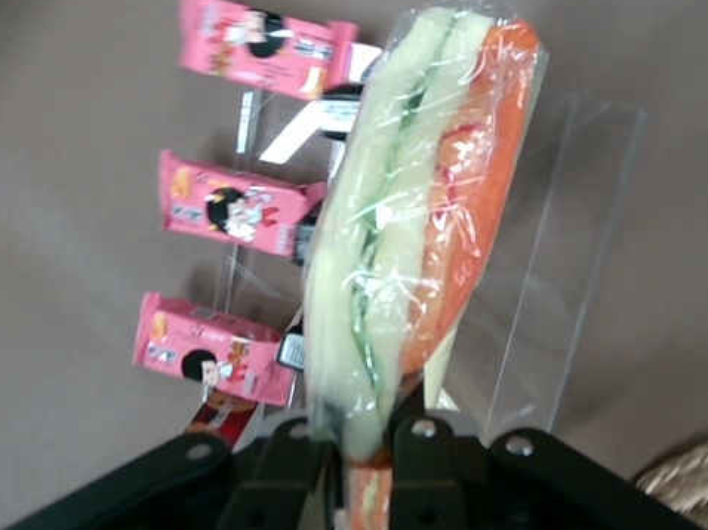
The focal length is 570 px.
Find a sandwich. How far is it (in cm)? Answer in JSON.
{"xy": [419, 243], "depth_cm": 14.8}
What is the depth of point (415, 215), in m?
0.15
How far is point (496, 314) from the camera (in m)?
0.46
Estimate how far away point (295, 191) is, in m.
0.38
